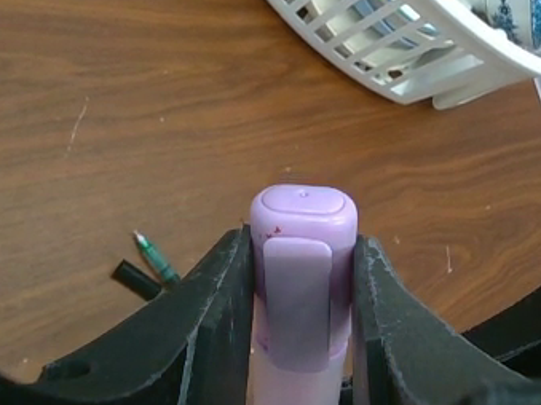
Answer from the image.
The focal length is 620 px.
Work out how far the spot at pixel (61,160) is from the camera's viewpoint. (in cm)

40.8 cm from the camera.

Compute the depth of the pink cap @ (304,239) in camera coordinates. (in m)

It's about 0.132 m away.

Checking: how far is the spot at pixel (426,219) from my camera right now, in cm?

It's roughly 55.6 cm from the lens.

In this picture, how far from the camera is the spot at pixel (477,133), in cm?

Approximately 61.8 cm.

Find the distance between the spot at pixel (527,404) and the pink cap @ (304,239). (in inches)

Estimated: 3.9 in.

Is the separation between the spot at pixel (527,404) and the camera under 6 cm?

yes

